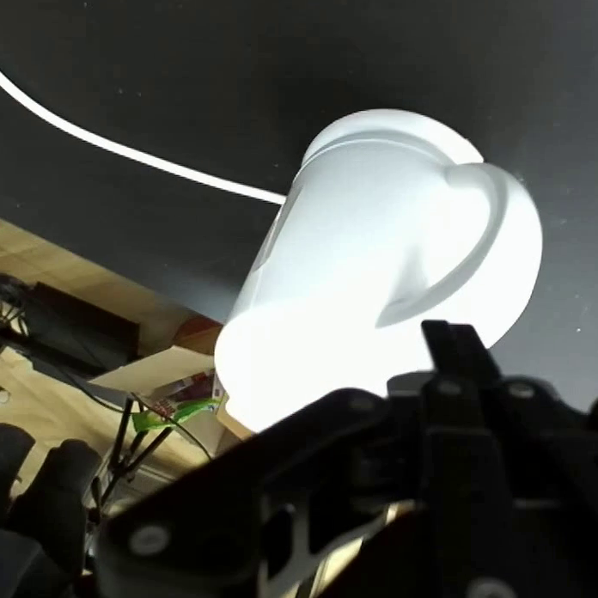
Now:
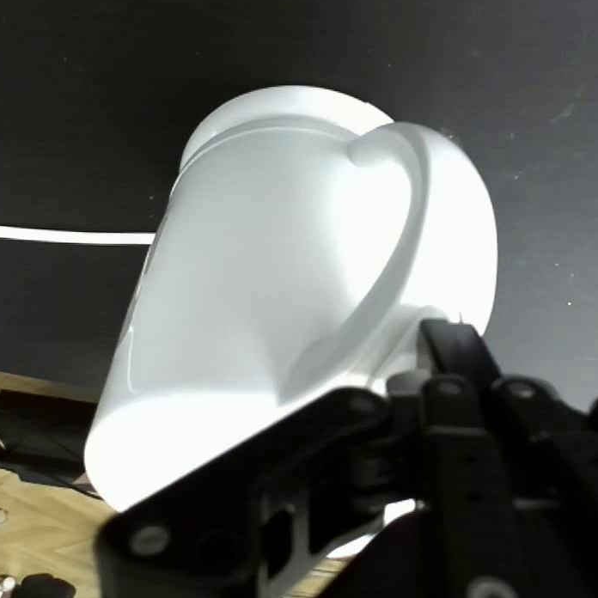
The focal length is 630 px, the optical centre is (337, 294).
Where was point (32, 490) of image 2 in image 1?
[39, 380]
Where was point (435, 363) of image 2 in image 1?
on the gripper
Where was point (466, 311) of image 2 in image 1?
[506, 310]
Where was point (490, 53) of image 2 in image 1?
[568, 128]
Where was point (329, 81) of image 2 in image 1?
[443, 117]
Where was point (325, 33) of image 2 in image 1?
[450, 82]
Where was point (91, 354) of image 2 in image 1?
[182, 273]
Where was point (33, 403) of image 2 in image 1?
[63, 301]
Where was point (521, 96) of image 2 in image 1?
[583, 164]
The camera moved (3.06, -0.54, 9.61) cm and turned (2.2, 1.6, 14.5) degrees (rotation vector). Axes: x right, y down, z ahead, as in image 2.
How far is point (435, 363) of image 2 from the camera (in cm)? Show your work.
In image 1: it moves with the camera, so can't triangulate
Depth by eye ~ 14.9 cm
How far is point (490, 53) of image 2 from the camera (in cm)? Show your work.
In image 1: (568, 128)
Lens distortion: small
Corrected for the turn = (568, 128) rotated by (-2.2, -1.6, -14.5) degrees = (501, 106)
Disparity in y = 106 - 53 = 53 px
Pixels from centre = 106 - 294 = -188 px
Depth = (focal length * move down - pixels from centre * move ahead) / disparity = (630 * (-0.54) - (-188) * 9.61) / 53 = (-340.2 - (-1806.68)) / 53 = 1466.48 / 53 = 27.7 cm
